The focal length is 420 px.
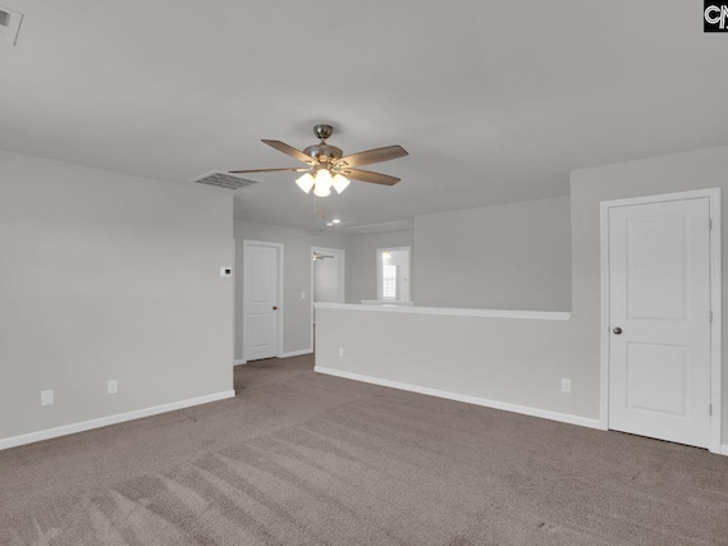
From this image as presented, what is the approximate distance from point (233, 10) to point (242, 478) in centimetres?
269

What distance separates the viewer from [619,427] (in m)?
3.70

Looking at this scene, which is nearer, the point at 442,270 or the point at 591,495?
the point at 591,495

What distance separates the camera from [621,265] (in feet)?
12.1

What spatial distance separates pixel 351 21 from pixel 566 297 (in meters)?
4.55

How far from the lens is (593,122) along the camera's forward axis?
2.79 meters

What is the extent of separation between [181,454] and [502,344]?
3.18 m

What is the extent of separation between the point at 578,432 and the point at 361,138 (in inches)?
123

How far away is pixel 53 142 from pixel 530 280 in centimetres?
521

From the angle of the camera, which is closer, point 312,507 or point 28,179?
point 312,507

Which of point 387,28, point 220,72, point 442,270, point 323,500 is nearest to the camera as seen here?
point 387,28

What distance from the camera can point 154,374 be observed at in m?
4.23

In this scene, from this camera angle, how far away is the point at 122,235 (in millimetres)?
4023

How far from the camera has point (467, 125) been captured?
9.43 ft

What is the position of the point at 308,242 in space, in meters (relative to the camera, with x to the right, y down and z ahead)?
(-1.04, -0.58, 7.89)

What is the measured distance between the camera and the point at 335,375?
5.91 metres

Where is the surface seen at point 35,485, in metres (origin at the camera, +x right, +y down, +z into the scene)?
(-2.16, 1.39, 2.71)

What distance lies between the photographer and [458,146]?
3.30 meters

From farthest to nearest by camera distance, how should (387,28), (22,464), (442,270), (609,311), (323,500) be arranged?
(442,270) > (609,311) > (22,464) > (323,500) > (387,28)

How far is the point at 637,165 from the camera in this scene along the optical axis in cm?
363

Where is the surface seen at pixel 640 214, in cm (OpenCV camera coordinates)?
(234, -50, 360)

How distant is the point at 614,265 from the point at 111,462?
4.36 metres
